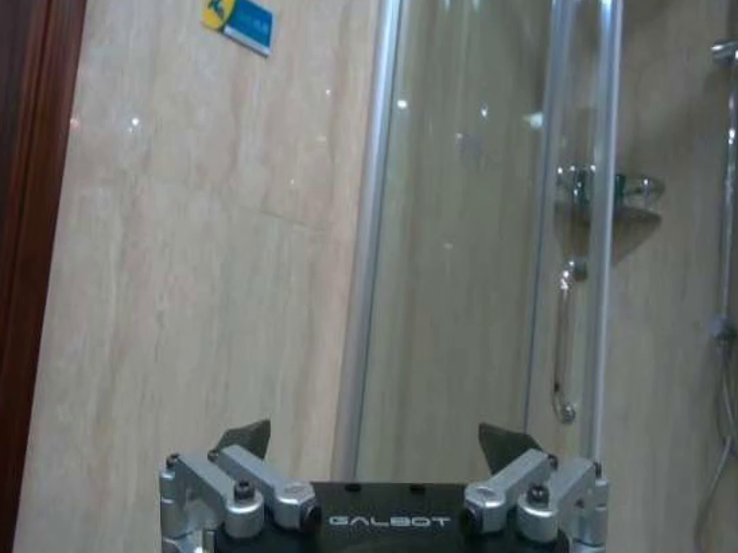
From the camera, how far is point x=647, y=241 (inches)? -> Maybe 49.2 inches.
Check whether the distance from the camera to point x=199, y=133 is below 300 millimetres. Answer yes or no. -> no
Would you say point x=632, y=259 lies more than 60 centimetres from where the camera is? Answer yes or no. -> yes
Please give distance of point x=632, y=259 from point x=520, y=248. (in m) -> Estimated: 0.844 metres.
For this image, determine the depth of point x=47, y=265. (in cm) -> Somewhere near 57.4 centimetres.
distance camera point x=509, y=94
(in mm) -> Roughly 690 millimetres.
